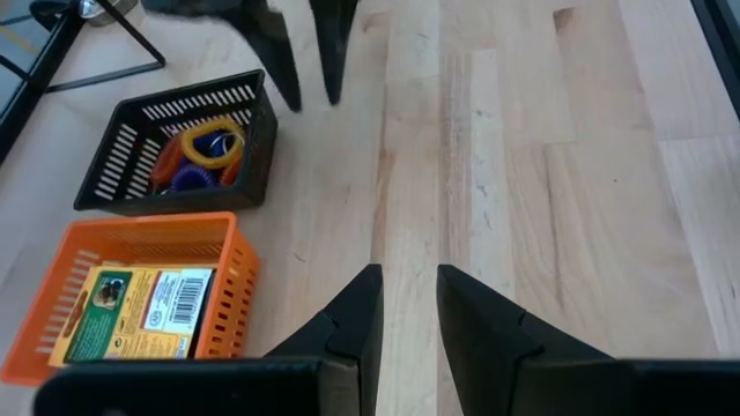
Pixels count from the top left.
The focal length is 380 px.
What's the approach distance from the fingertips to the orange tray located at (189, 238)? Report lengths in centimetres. 14.9 cm.
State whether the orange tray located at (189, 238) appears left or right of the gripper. Left.
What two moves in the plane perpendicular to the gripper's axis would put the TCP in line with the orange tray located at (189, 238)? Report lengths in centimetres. 14.3 cm left and 5.5 cm down.
